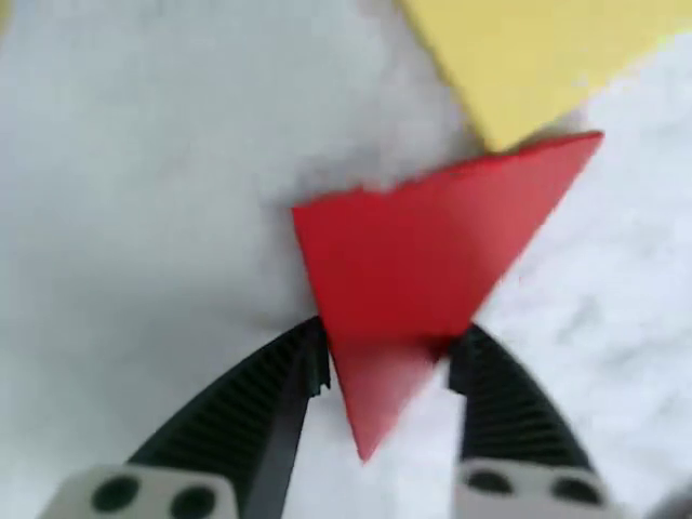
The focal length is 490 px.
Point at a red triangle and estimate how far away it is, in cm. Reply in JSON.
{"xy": [422, 270], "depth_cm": 12.0}
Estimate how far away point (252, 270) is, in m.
0.13
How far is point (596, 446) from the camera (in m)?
0.15
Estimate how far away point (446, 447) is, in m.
0.14
